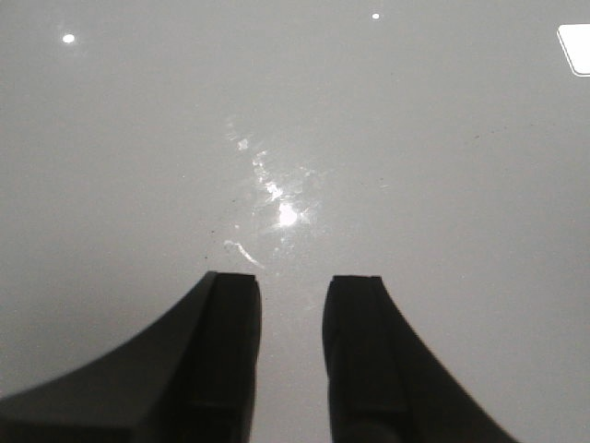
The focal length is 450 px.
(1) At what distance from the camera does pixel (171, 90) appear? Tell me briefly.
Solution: Around 407 millimetres.
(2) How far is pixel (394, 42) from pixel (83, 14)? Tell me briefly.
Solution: Best guess: 319 millimetres.
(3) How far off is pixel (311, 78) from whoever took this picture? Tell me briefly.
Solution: Approximately 406 millimetres.
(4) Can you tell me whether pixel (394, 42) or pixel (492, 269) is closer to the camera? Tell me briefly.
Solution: Pixel (492, 269), I think.
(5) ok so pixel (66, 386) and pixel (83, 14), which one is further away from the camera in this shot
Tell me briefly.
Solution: Probably pixel (83, 14).
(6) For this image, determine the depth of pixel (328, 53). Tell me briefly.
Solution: It's 422 millimetres away.
